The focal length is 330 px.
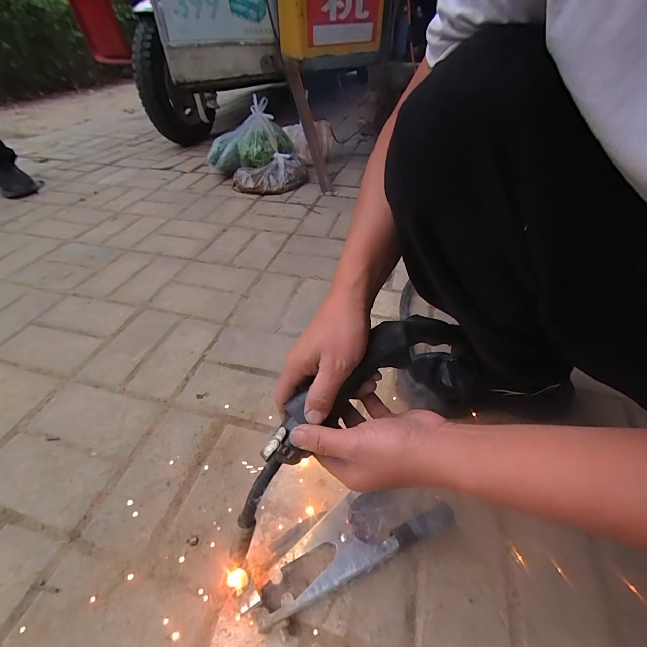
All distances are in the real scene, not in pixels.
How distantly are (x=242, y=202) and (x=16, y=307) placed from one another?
0.664 meters

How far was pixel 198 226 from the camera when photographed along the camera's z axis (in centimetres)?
97.7

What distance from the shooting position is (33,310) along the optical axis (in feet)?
2.305

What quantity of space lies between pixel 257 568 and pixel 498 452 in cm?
29.2

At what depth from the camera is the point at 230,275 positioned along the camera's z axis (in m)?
0.798

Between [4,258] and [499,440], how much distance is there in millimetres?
1156

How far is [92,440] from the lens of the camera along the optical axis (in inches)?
19.57

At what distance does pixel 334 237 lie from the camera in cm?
93.2

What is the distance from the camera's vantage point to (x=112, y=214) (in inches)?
41.03

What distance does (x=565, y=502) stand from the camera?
19.7 cm

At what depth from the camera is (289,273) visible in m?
0.811

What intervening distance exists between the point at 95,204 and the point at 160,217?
275 mm

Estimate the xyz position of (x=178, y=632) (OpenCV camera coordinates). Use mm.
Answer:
(-147, 313, 338)

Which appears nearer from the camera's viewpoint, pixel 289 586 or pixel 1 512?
pixel 289 586

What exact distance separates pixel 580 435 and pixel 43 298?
3.119 ft

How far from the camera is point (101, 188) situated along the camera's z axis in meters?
1.200

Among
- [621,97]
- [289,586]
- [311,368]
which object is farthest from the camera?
[289,586]

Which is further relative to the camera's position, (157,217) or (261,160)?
(261,160)

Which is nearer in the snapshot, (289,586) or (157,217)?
(289,586)

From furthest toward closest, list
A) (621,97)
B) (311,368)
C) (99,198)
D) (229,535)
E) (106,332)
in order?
(99,198) > (106,332) > (229,535) > (311,368) > (621,97)

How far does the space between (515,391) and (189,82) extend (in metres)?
1.226

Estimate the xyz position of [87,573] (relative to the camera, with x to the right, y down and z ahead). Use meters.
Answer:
(-0.267, 0.283, 0.377)

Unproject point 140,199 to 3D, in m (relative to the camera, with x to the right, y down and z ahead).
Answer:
(-0.618, -0.419, 1.125)
